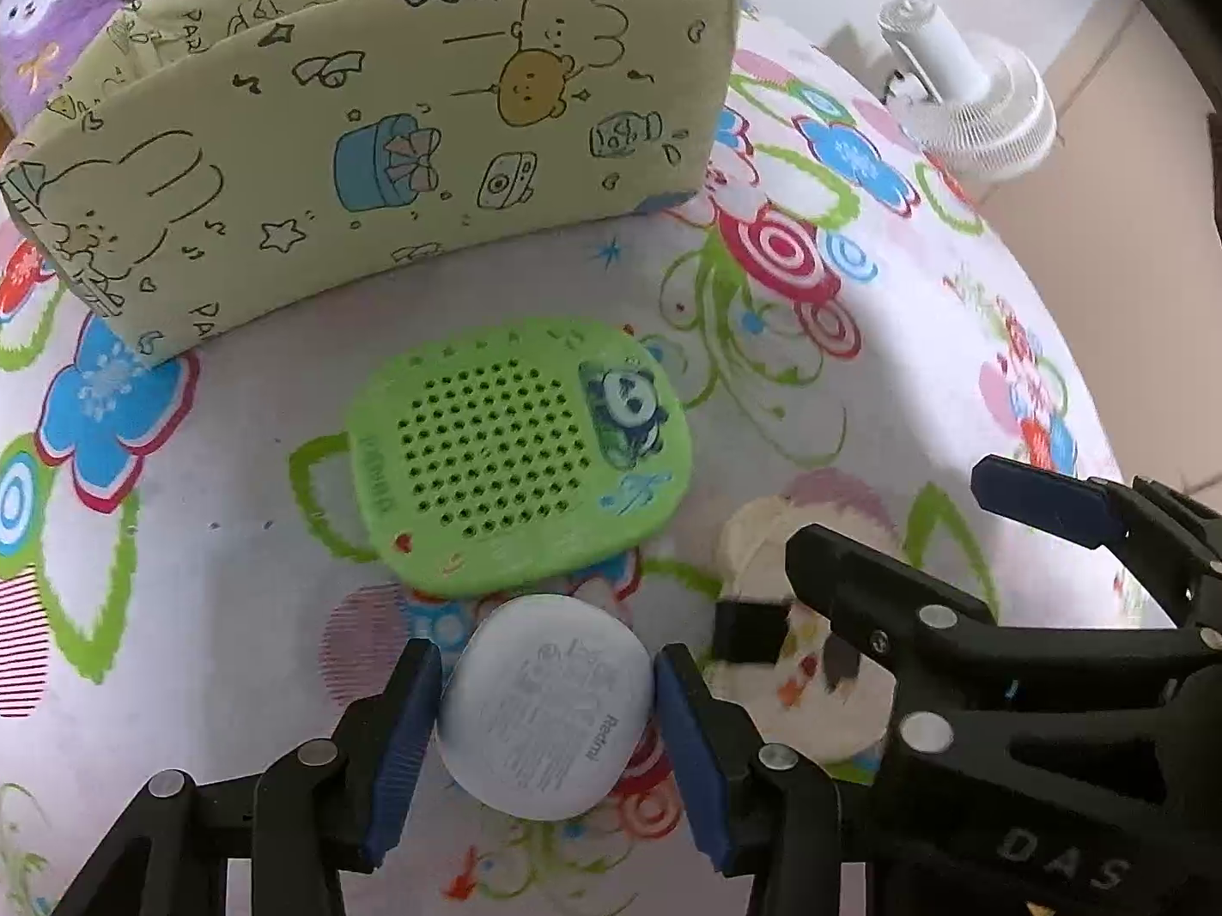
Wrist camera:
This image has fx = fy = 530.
Prompt: Down or up in the picture: which way must the white case @ column 546, row 706 go to end up at the fabric bin @ column 367, row 141?
Response: up

Prompt: Say right or left: which way should the fabric bin @ column 367, row 141 move to be centred horizontally in this photo?
Response: right

Prompt: Does the green speaker have a width below 1.5 inches?
Response: no

Prompt: With the green speaker as the reference, is the white case @ column 546, row 706 down or up on screen?
Response: down

